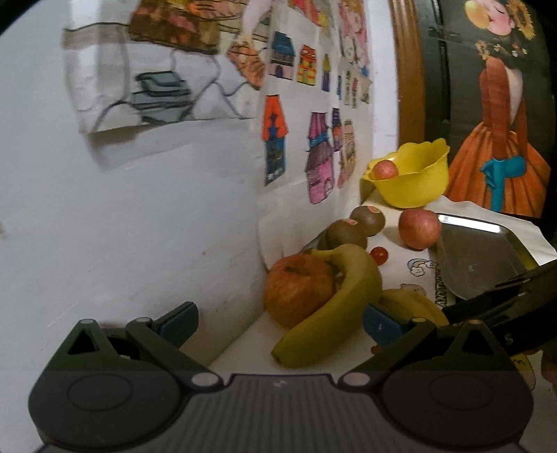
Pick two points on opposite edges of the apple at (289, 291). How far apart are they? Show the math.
Actual size ≈ 6.8 cm
Endpoints: (266, 309), (327, 262)
Size in pixels = √((327 - 266)² + (309 - 262)²) = 77 px
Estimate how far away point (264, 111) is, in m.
0.194
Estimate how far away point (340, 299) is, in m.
0.191
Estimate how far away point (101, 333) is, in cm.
7.3
